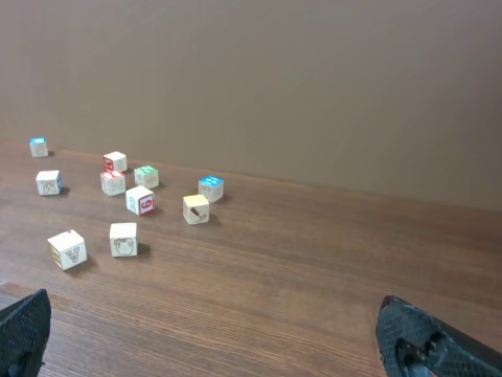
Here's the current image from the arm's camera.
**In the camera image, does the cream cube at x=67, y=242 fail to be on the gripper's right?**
yes

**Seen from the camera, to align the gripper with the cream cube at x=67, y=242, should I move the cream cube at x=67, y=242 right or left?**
right

